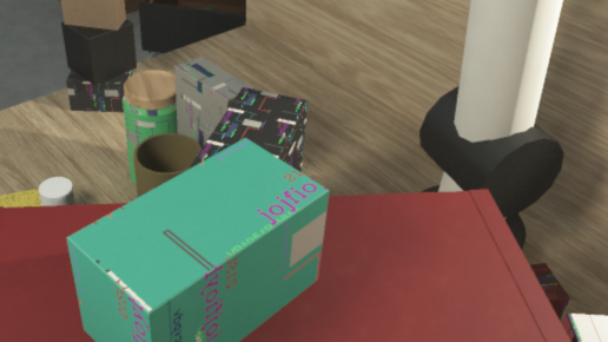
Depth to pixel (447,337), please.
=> Approximately 0.412 meters.
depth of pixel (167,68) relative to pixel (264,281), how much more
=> Approximately 0.650 meters.
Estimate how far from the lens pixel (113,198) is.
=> Approximately 0.799 meters.
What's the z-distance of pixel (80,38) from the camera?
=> Approximately 0.863 meters.
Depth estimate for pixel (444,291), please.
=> Approximately 0.439 meters.
